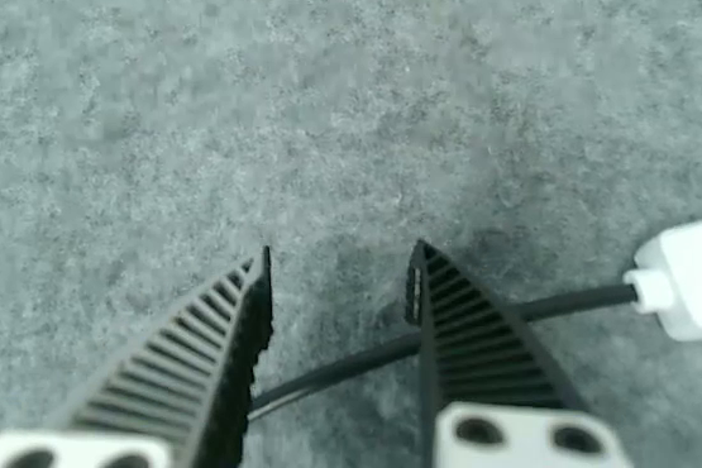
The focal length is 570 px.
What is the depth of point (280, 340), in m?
0.17
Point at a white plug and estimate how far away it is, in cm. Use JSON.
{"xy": [682, 281], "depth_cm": 14.8}
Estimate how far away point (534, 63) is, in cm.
21.3
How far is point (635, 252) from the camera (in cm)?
17.7
